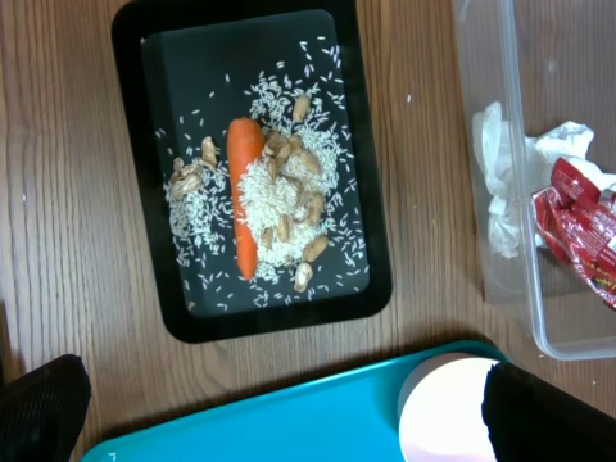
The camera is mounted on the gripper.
Query: Distance of pixel column 438, row 73 from the lens, in m?
Result: about 0.364 metres
Query: Distance of pixel column 389, row 49 from the lens, in m?
Result: about 0.360 metres
Query: Distance of pixel column 241, row 216 from the lens, in m?
Result: about 0.338 metres
Query: Distance of pixel column 431, row 185 from the lens, in m?
Result: about 0.373 metres
Query: Distance of pixel column 261, row 408 from the lens, in m?
Result: about 0.376 metres
Query: Distance of pixel column 463, row 383 from the lens, in m?
Result: about 0.336 metres
Query: Let me know the depth of pixel column 75, row 286. (in m)
Result: about 0.358 metres
